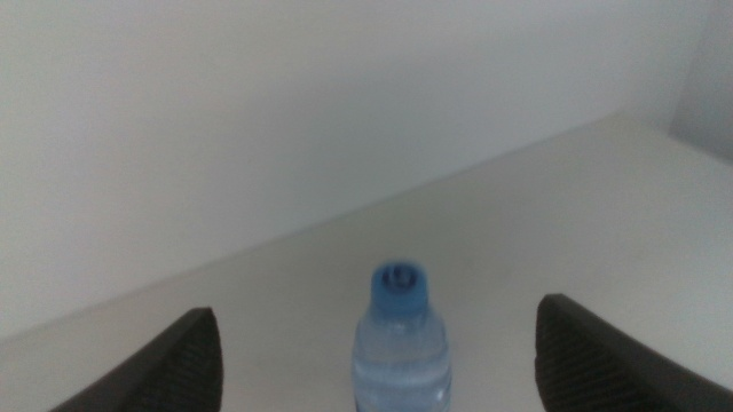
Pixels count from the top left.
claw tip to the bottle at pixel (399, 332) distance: 20.0 cm
